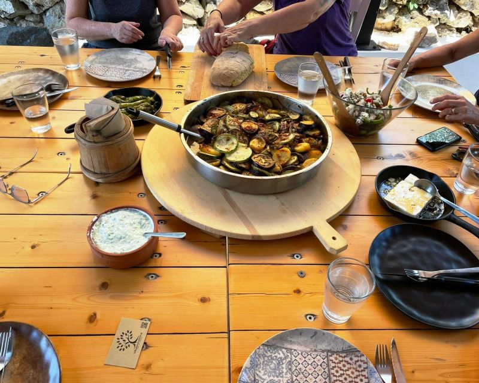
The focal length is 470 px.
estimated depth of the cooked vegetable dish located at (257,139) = 1135 mm
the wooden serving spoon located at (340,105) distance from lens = 1227 mm
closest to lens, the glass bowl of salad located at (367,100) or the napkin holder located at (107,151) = the napkin holder
